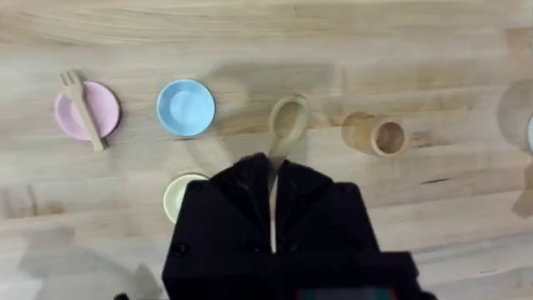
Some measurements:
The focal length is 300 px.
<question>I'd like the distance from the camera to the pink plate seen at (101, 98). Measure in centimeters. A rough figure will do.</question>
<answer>41</answer>
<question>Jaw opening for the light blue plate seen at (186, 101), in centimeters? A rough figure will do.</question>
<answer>8</answer>
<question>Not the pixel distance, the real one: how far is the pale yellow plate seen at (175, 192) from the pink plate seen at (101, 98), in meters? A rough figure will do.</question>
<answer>0.16</answer>
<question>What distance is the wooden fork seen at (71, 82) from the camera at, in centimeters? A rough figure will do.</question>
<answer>40</answer>
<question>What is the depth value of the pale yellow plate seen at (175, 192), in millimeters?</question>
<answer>438</answer>
